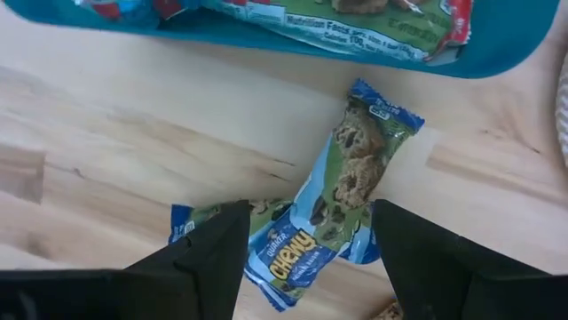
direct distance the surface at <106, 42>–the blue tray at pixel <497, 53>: 0.197 m
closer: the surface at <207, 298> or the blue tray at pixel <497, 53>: the surface at <207, 298>
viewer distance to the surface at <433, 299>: 0.070 m
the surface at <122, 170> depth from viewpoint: 0.189 m
